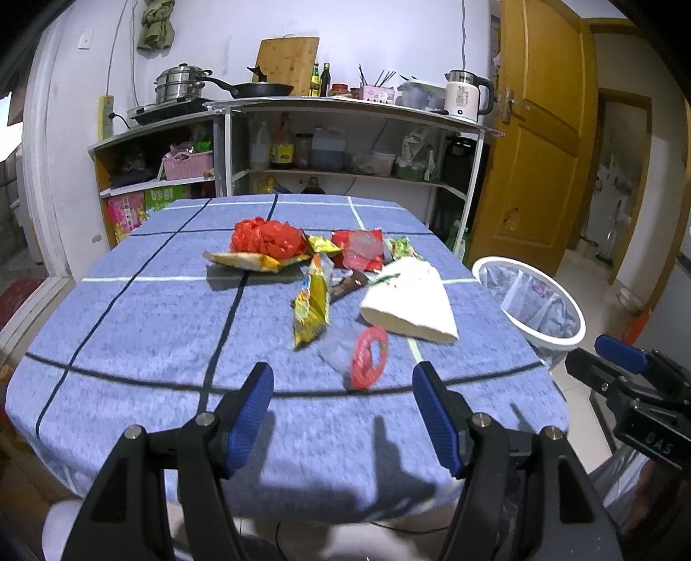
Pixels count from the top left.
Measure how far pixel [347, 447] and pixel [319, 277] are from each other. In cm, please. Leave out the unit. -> 15.6
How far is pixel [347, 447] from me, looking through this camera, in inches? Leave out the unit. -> 5.7
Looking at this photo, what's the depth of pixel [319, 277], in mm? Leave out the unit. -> 252
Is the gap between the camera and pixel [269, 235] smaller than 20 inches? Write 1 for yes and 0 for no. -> 1
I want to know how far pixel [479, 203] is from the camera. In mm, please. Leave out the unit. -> 1106
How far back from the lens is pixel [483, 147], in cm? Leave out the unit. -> 100.0
